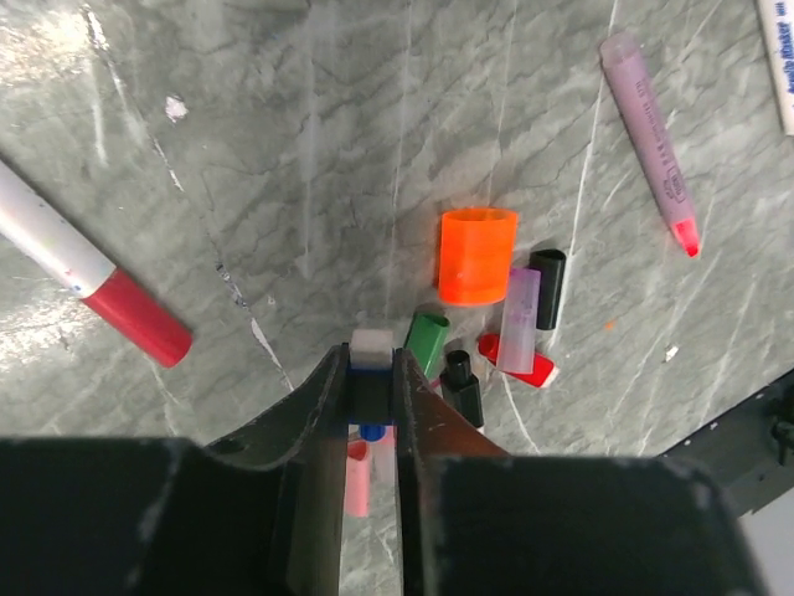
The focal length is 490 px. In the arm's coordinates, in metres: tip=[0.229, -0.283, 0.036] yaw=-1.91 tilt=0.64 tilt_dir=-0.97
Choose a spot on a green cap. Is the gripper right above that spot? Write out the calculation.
Green cap: pixel (428, 329)
Where the gripper would land: (350, 327)
Error right in the picture ≈ 0.026 m
Error up in the picture ≈ -0.001 m
Picture right, in the arm's axes = (cos(yaw), sin(yaw)) = (cos(-1.91), sin(-1.91)) = (-0.333, -0.943)
Picture up, in the arm's axes = (-sin(yaw), cos(yaw)) = (0.943, -0.333)
Move = error right * picture right + error up * picture up = 0.026 * (-0.333, -0.943) + (-0.001) * (0.943, -0.333) = (-0.010, -0.024) m
Target = tip + move = (0.229, -0.283) + (-0.010, -0.024) = (0.219, -0.307) m
Length of the move = sqrt((-0.010)^2 + (-0.024)^2) = 0.026 m
Lined up (within 0.02 m)? 0.026 >= 0.02, so no
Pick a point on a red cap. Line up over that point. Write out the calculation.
Red cap: pixel (122, 303)
Where the gripper would land: (350, 327)
Error right in the picture ≈ -0.067 m
Error up in the picture ≈ 0.023 m
Picture right, in the arm's axes = (cos(yaw), sin(yaw)) = (cos(-1.91), sin(-1.91)) = (-0.333, -0.943)
Picture up, in the arm's axes = (-sin(yaw), cos(yaw)) = (0.943, -0.333)
Move = error right * picture right + error up * picture up = -0.067 * (-0.333, -0.943) + 0.023 * (0.943, -0.333) = (0.044, 0.056) m
Target = tip + move = (0.229, -0.283) + (0.044, 0.056) = (0.273, -0.227) m
Length of the move = sqrt(0.044^2 + 0.056^2) = 0.071 m
Lined up before moving (within 0.02 m)? 0.071 >= 0.02, so no
